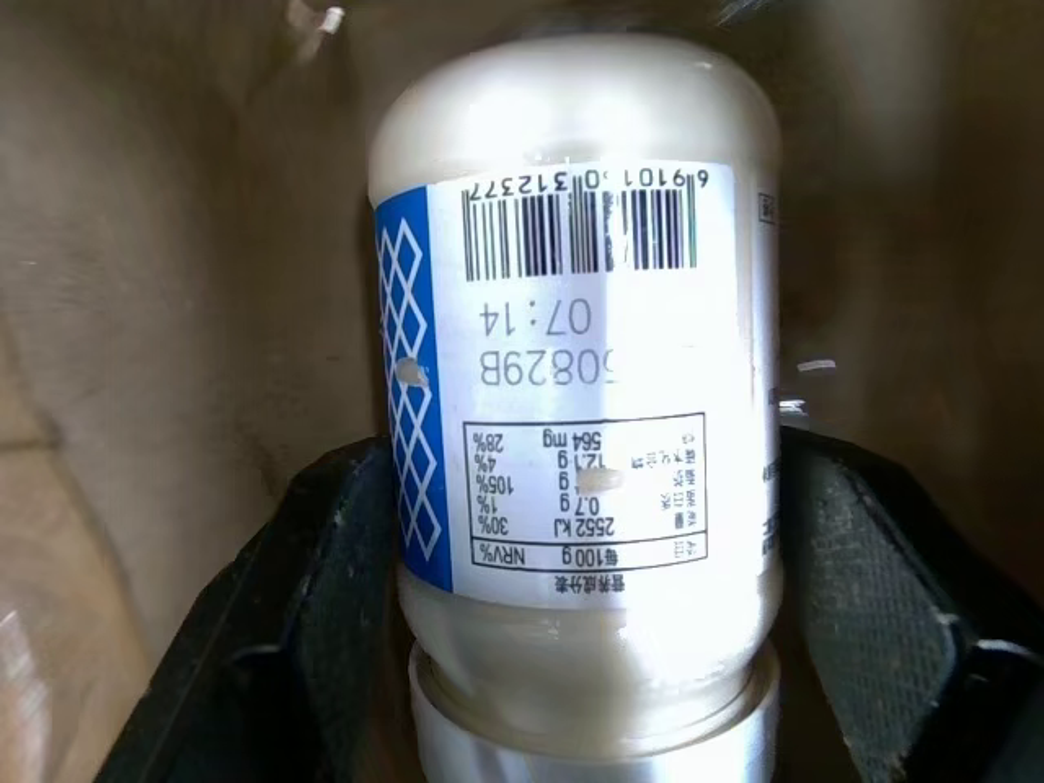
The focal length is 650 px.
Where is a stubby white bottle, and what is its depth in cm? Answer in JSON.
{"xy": [575, 186], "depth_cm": 7.1}
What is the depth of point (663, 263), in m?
0.072
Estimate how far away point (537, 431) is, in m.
0.073
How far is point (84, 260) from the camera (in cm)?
9.7
